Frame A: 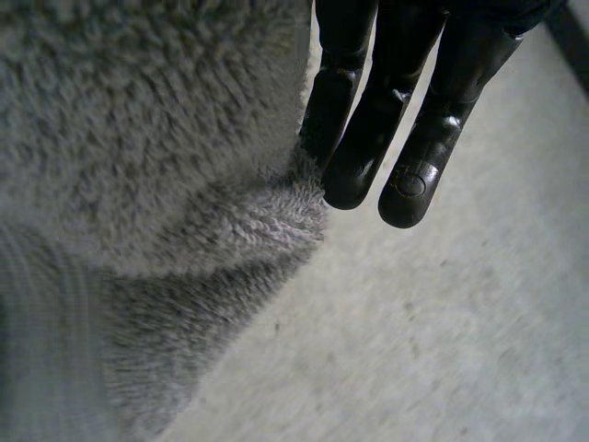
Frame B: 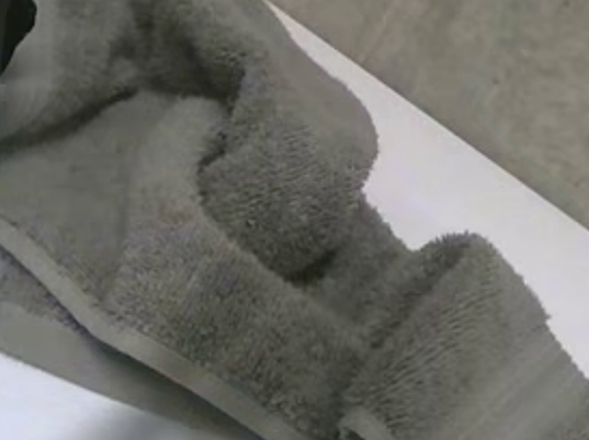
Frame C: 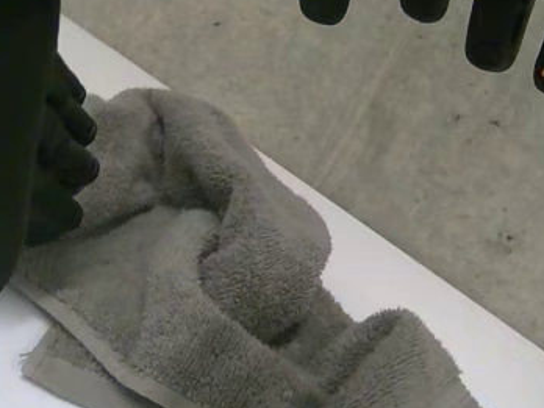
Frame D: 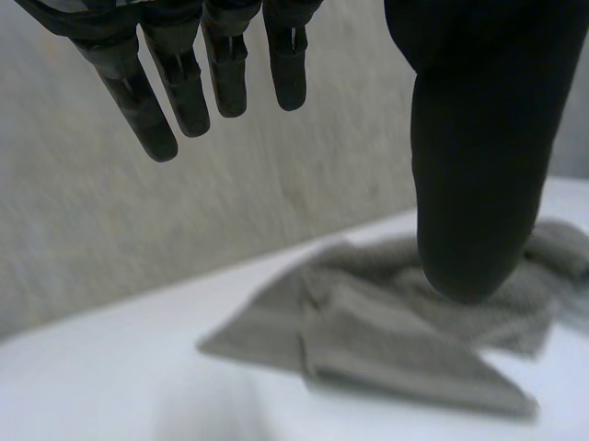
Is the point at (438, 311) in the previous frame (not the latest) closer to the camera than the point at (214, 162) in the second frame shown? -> no
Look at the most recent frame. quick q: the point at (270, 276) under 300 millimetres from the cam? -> no
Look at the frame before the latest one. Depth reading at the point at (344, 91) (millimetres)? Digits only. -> 693
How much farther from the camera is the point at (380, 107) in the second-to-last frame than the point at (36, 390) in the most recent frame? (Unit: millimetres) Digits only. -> 237
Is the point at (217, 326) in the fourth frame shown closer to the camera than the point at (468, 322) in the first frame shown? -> yes
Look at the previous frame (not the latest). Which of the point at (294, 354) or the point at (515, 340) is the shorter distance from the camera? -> point at (294, 354)
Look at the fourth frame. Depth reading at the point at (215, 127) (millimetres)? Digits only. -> 654
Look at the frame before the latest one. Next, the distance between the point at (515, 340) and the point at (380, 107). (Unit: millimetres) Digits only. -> 284
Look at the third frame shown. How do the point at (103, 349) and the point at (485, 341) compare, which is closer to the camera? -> point at (103, 349)
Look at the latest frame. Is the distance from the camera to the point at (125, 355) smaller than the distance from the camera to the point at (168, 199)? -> yes
